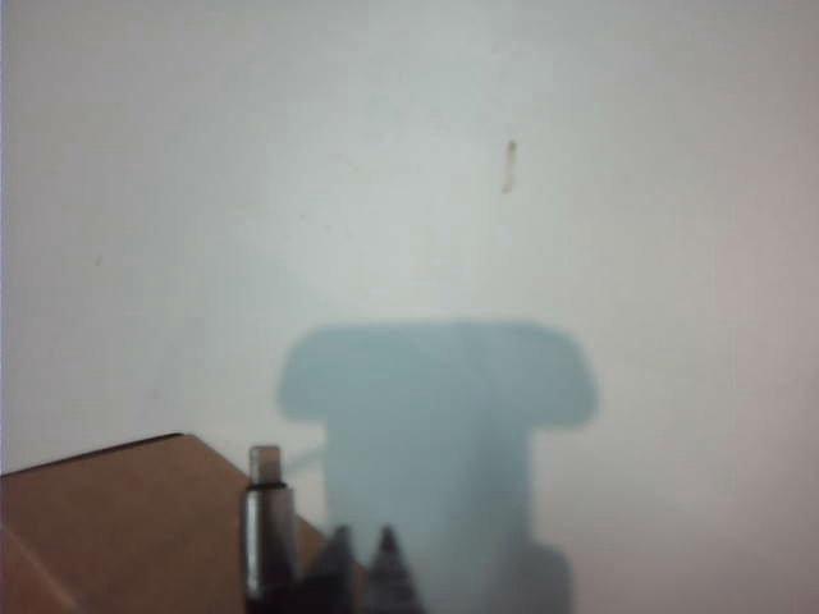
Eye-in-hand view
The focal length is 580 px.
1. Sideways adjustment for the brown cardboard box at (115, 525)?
Should be 6 cm left.
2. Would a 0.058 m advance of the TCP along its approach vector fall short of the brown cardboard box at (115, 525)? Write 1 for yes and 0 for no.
0
